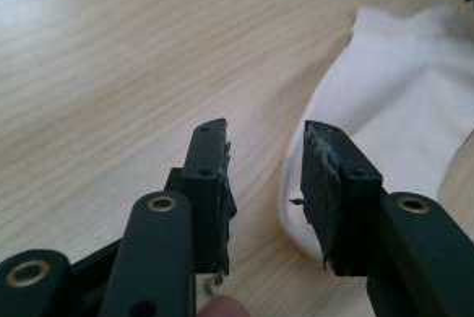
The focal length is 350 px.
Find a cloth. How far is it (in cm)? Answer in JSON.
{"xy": [413, 85], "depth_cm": 18.9}
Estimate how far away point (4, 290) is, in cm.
5.3
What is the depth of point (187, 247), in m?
0.06
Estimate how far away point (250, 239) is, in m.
0.13
